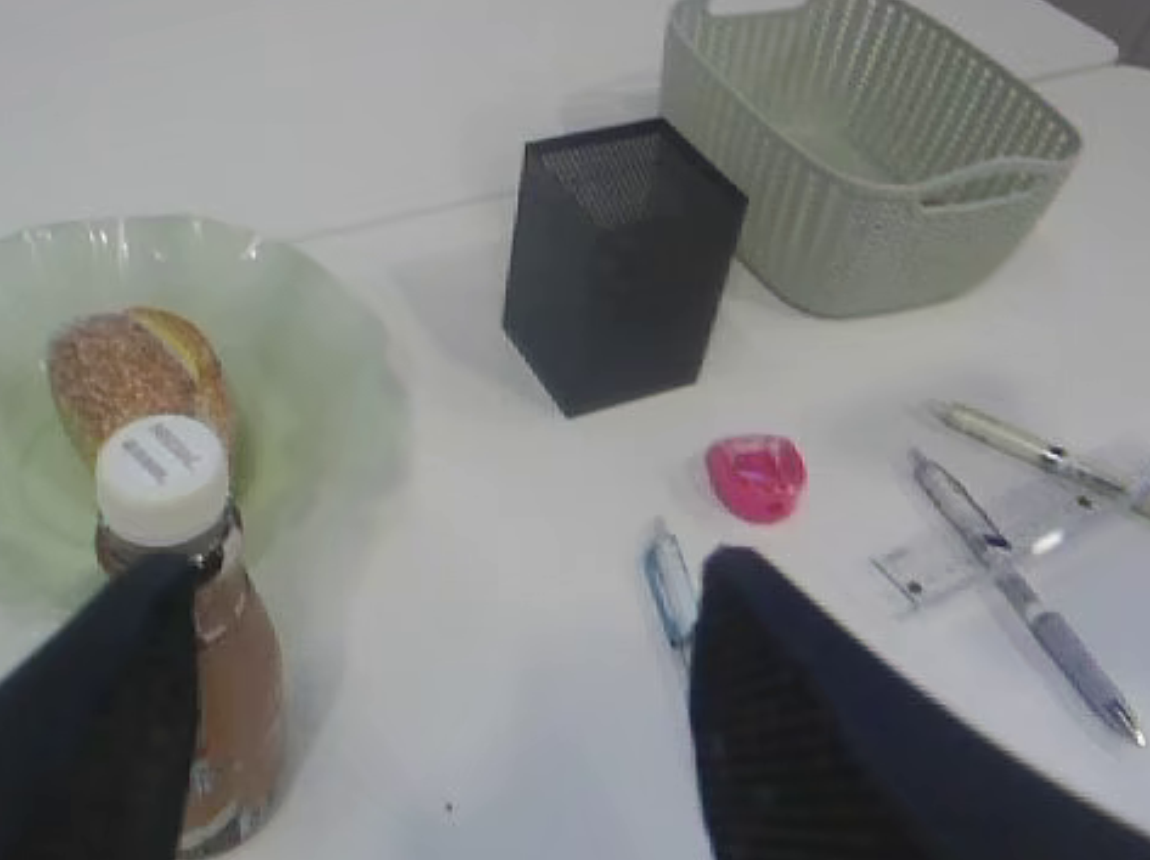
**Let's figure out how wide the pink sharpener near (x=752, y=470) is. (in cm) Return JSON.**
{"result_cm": 3.8}

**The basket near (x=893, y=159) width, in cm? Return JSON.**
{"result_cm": 21.7}

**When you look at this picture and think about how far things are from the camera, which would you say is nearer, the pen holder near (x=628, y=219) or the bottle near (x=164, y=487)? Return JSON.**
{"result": "bottle"}

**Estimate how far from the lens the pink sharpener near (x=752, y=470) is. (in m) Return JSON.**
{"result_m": 0.505}

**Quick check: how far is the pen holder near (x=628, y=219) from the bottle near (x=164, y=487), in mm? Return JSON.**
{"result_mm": 292}

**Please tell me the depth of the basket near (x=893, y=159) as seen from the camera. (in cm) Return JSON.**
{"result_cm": 70.0}

